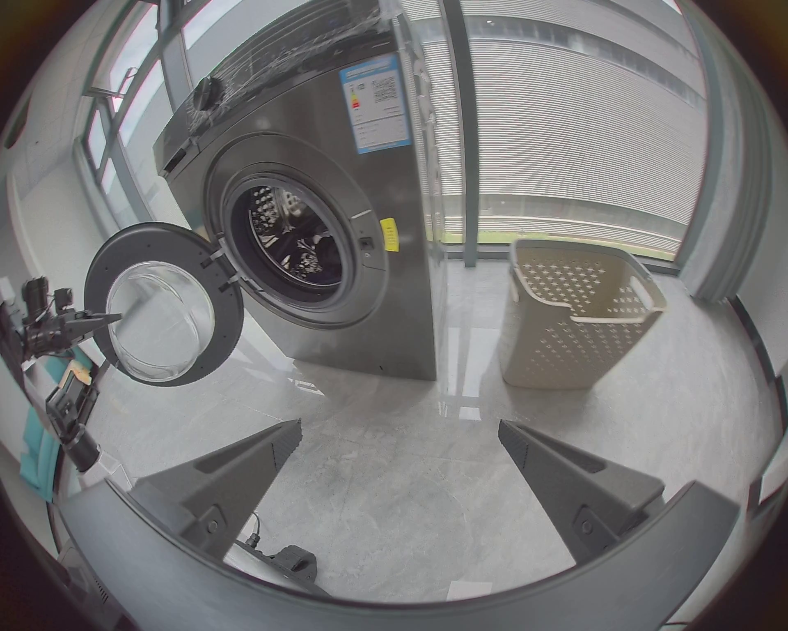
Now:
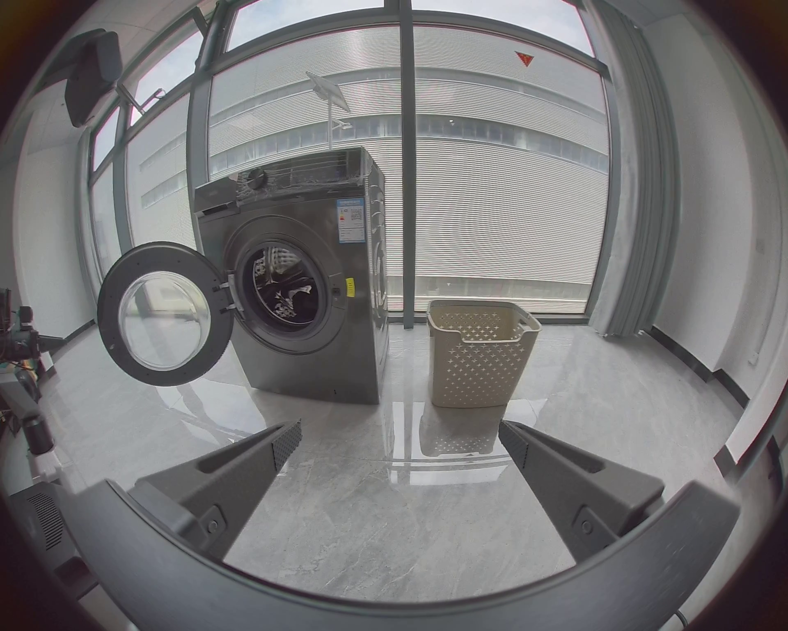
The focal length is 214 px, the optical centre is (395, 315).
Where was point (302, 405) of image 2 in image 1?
[344, 378]
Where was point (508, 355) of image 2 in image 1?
[620, 336]
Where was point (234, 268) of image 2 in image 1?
[221, 228]
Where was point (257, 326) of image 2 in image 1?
[272, 297]
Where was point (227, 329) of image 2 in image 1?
[236, 307]
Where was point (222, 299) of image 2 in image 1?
[217, 274]
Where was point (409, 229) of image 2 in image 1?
[470, 138]
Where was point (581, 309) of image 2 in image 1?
[669, 256]
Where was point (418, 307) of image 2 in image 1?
[480, 237]
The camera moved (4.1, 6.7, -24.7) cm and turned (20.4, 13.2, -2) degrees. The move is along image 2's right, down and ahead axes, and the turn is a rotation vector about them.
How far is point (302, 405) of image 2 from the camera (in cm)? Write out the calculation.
Match in image 1: (344, 378)
Lens distortion: too large to triangulate
Estimated depth ~ 77.4 cm
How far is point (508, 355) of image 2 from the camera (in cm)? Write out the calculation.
Match in image 1: (620, 336)
Lens distortion: too large to triangulate
Estimated depth ~ 64.1 cm
